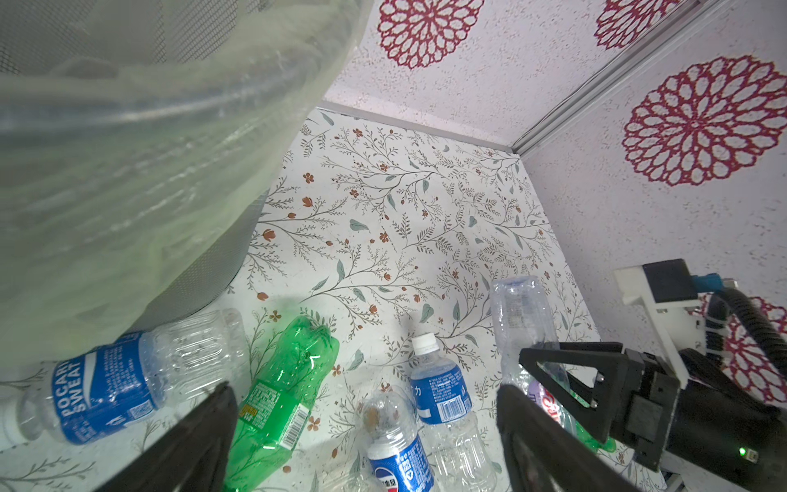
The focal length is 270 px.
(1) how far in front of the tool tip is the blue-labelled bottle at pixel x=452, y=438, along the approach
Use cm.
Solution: 11.0 cm
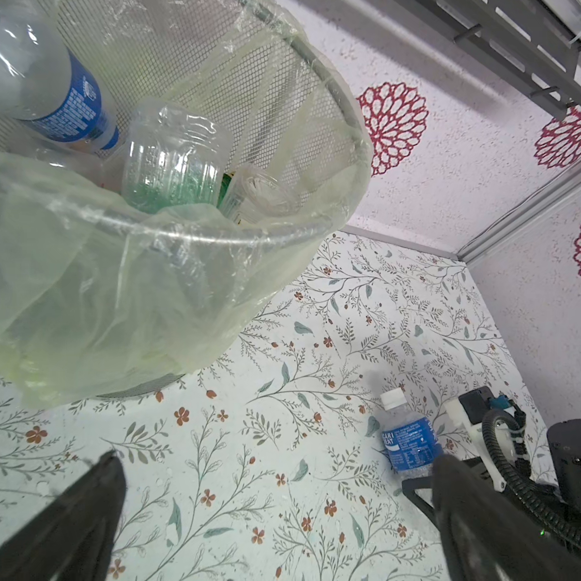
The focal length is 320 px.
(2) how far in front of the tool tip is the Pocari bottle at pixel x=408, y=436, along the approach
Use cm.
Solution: 21.5 cm
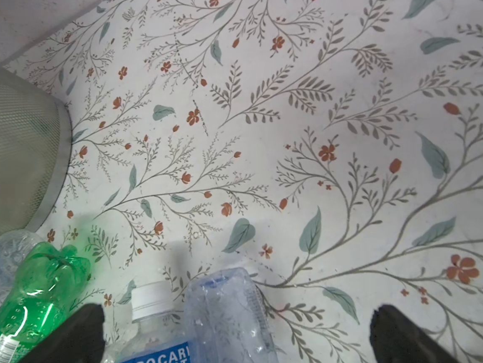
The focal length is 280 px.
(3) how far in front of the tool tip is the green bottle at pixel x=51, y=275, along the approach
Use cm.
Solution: 13.6 cm
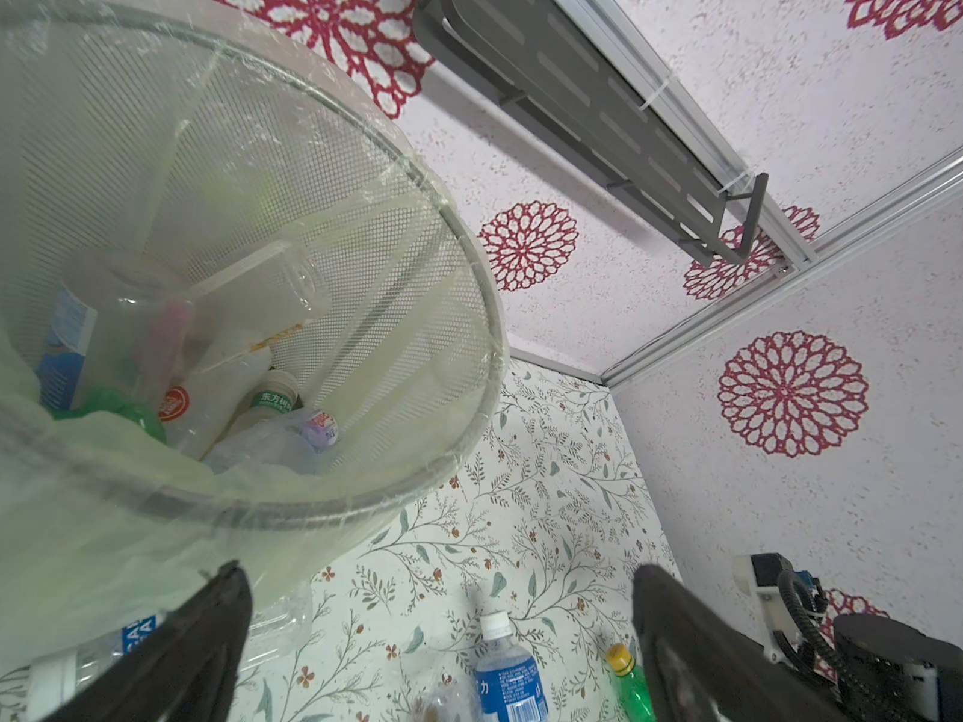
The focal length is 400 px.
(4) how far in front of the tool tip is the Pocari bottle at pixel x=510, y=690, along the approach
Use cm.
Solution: 14.0 cm
